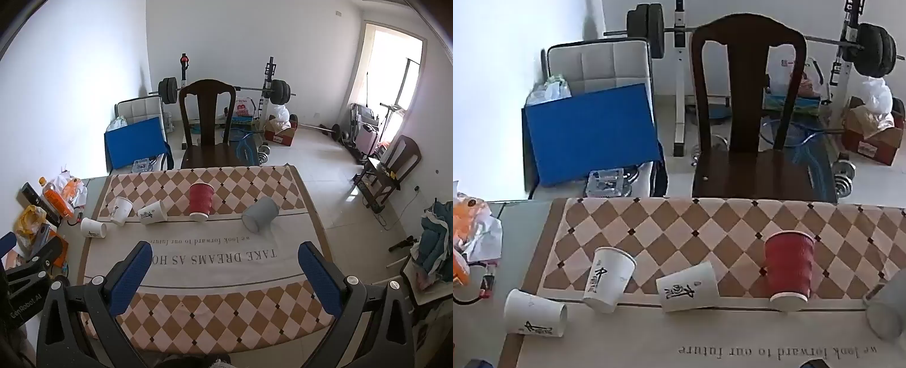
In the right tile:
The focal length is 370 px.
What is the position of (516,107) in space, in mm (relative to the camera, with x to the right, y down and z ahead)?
(-522, -271, 1099)

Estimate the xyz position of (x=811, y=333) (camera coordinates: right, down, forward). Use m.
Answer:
(0.216, 0.226, 0.517)

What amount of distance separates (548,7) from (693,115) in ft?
4.223

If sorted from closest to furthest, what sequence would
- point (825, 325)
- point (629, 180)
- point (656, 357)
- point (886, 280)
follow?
point (656, 357) → point (825, 325) → point (886, 280) → point (629, 180)

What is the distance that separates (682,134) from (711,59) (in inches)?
23.26

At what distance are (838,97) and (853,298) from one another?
6.333 feet

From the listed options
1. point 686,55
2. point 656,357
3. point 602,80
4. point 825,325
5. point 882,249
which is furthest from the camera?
point 686,55

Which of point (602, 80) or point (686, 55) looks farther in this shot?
point (686, 55)

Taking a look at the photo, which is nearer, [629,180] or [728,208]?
[728,208]

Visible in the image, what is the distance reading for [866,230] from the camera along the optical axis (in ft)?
2.248

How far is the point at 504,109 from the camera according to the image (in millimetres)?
1027

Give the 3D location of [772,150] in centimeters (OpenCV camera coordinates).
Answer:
(38.0, -14.5, 146.3)

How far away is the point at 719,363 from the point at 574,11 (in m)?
1.718

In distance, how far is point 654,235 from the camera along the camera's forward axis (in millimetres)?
674

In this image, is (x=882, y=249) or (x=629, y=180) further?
(x=629, y=180)

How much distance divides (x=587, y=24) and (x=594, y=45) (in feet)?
2.342

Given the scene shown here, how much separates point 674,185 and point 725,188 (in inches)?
24.39

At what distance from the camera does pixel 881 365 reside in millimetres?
465

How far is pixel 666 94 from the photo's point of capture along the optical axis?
249.6 centimetres

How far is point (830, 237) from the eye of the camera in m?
0.670

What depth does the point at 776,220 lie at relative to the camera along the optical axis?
0.701m

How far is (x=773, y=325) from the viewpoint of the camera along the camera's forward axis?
0.531 m

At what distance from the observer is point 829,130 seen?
216.8 cm
